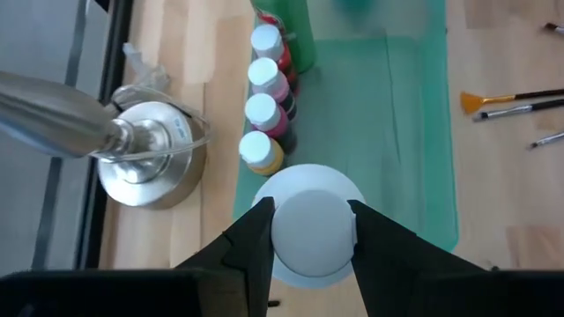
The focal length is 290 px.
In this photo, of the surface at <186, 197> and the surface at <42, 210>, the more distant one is the surface at <42, 210>.
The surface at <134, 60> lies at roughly 0.39 meters from the camera.
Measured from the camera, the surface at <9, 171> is 1.53 meters away.
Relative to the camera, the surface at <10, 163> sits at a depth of 1.54 meters.
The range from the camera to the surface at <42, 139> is 0.22 meters.
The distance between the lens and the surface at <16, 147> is 1.56 meters.
